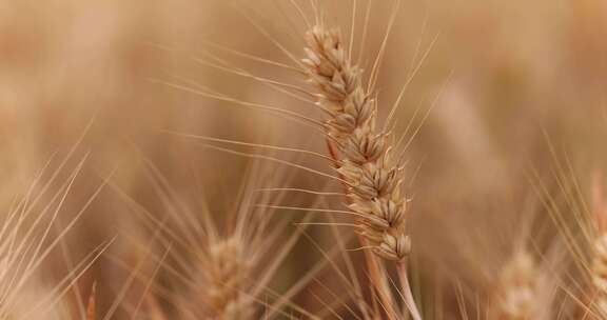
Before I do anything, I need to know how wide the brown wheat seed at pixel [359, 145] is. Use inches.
Roughly 0.7 inches.

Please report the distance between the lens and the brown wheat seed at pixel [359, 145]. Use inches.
Roughly 15.8 inches.

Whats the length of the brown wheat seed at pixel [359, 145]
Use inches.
Roughly 3.3 inches.

